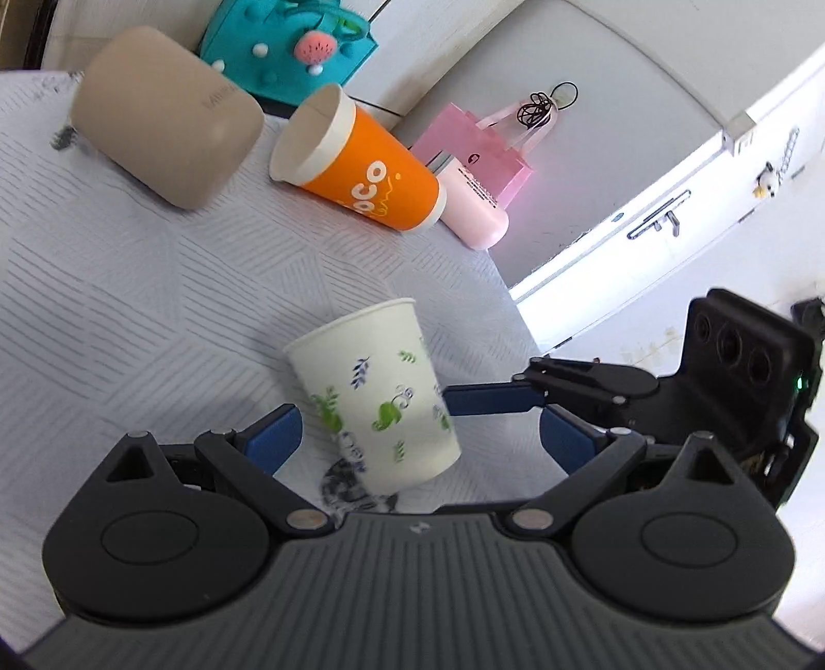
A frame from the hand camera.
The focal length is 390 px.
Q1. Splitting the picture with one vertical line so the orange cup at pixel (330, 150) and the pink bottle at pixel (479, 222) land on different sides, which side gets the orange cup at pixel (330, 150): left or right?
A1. left

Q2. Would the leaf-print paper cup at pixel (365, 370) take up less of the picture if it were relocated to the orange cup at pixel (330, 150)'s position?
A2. yes

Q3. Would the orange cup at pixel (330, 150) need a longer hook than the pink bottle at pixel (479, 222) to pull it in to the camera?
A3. no

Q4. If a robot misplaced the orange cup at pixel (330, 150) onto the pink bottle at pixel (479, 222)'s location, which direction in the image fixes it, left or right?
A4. left

